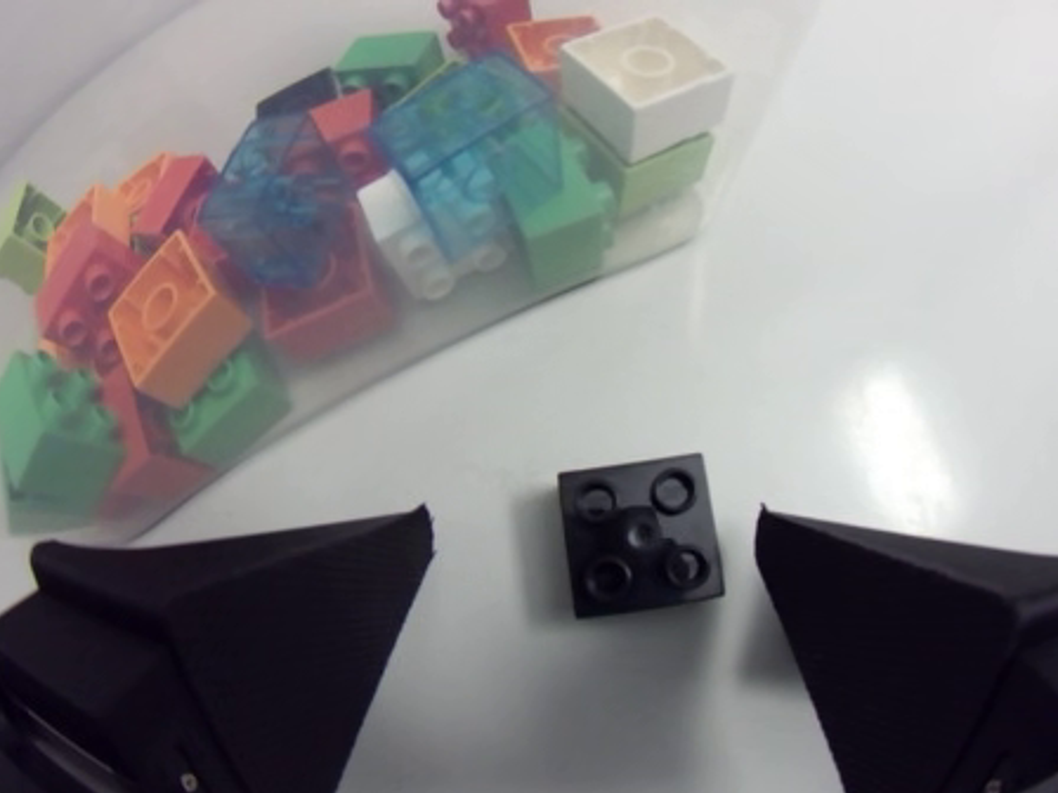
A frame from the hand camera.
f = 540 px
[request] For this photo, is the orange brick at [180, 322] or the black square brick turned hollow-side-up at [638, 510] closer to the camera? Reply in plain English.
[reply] That's the orange brick.
